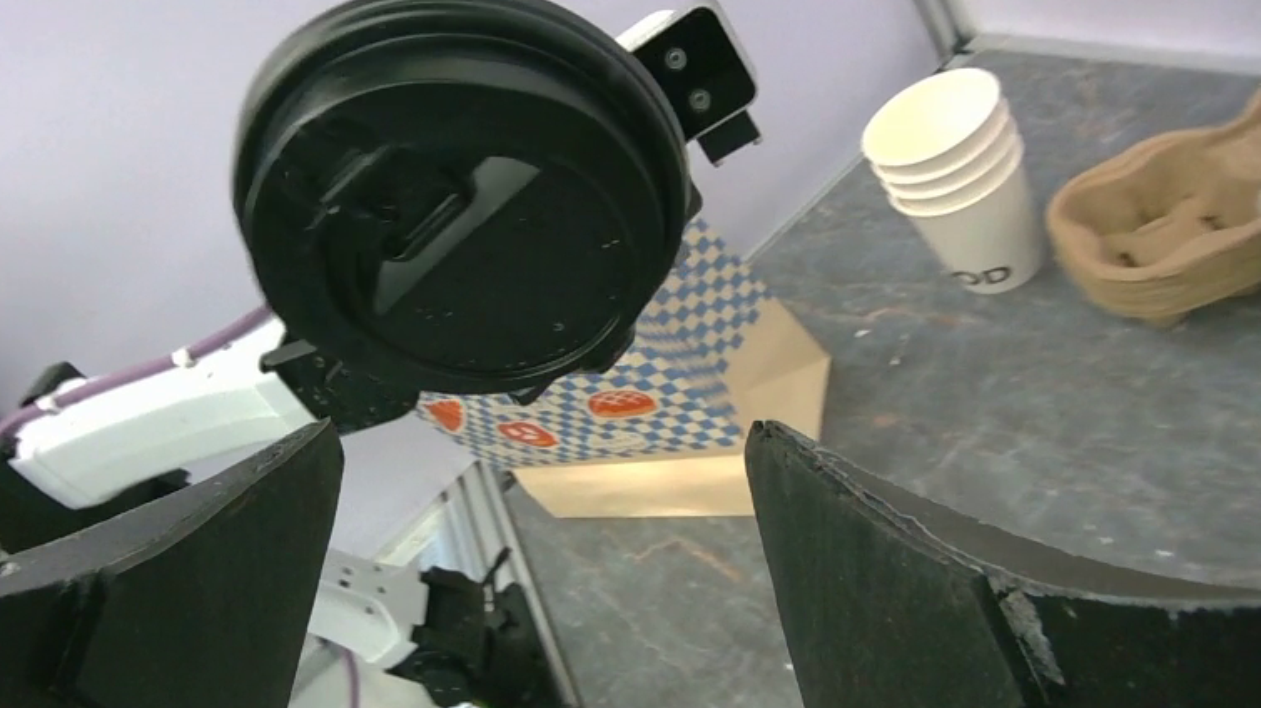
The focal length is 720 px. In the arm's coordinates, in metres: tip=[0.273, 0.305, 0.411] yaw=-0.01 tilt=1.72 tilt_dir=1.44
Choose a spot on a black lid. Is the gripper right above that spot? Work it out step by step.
Black lid: at (461, 184)
Going straight down, the gripper lands: below the image
Gap right in the image ≈ 0.019 m
Gap up in the image ≈ 0.017 m
Image right, in the arm's axes = (cos(yaw), sin(yaw)) = (cos(-0.01), sin(-0.01)) = (1.000, -0.010)
Image up, in the arm's axes = (-sin(yaw), cos(yaw)) = (0.010, 1.000)
Move = gap right · image right + gap up · image up = 0.019 · (1.000, -0.010) + 0.017 · (0.010, 1.000) = (0.019, 0.017) m
Goal = tip + move = (0.273, 0.305) + (0.019, 0.017) = (0.292, 0.322) m
Length of the move = √(0.019² + 0.017²) = 0.025 m
Lined up (within 0.02 m)? 0.025 ≥ 0.02, so no
